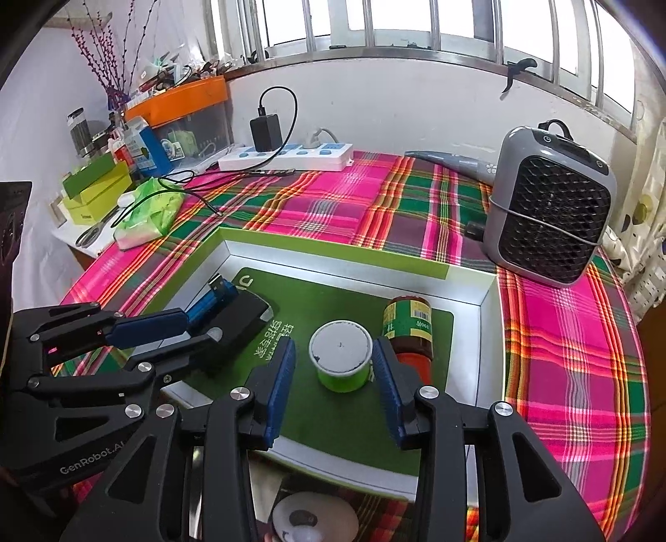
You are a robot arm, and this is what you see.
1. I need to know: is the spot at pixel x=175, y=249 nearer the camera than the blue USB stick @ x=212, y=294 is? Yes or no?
no
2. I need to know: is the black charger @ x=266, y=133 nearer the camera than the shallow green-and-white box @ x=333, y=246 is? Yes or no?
no
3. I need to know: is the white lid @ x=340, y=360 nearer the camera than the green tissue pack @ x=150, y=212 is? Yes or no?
yes
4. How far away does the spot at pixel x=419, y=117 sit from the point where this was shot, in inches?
about 17.4 in
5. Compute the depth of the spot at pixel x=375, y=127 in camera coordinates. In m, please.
about 0.492 m
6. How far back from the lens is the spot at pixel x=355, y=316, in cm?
about 18.1 cm
